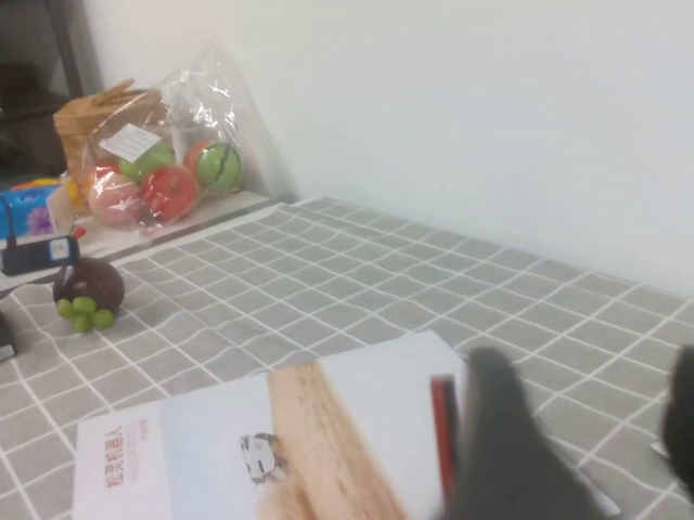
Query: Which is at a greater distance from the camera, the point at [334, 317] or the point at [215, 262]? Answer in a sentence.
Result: The more distant is the point at [215, 262].
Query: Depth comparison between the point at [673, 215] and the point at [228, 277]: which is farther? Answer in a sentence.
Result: I'd go with the point at [228, 277].
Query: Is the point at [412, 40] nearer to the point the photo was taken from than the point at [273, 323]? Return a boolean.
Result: False
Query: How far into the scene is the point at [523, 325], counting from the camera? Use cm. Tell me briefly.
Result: Roughly 57.3 cm.
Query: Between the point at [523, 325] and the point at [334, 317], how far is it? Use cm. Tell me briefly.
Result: 17.0 cm
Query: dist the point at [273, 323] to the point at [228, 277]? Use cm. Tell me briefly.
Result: Around 13.9 cm.
